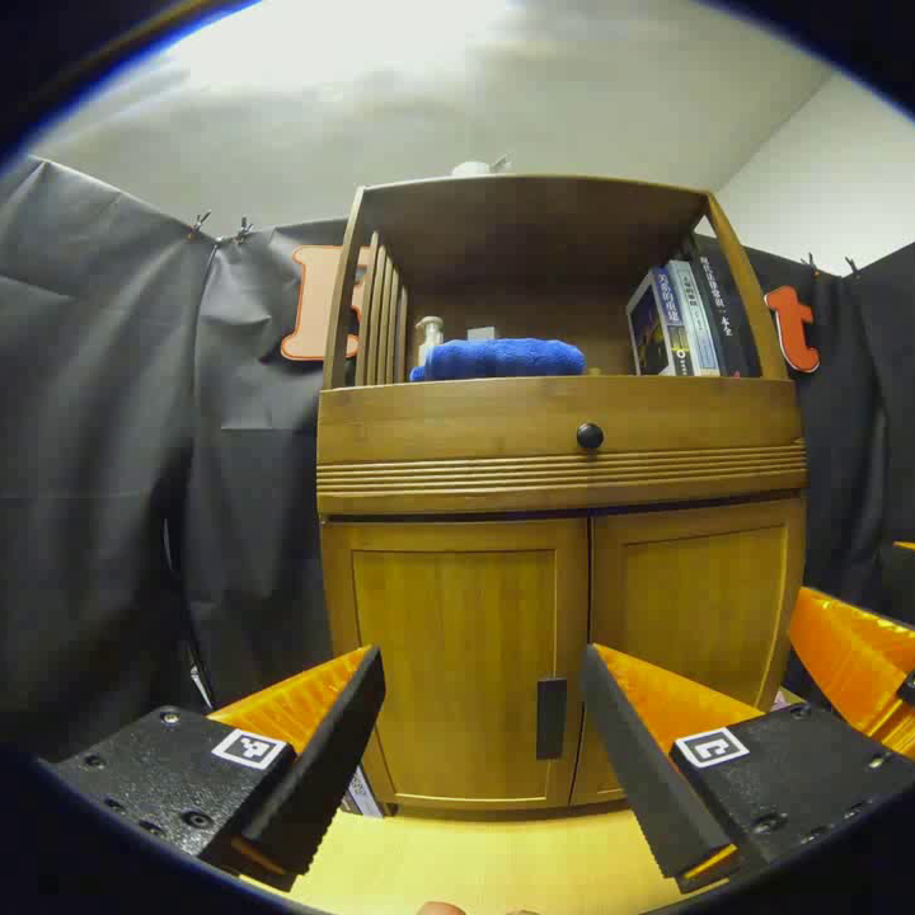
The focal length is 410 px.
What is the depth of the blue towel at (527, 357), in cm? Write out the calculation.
Physical size ≈ 17.5 cm
Edges: (424, 361), (584, 355)
Size in pixels = √((584 − 424)² + (361 − 355)²) = 160 px
Distance from the camera = focal length × physical size / size in pixels = 410 × 17.5 / 160 = 44.8 cm
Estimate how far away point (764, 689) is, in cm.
34.7
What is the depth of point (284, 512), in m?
0.68
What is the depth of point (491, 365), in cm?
41.6
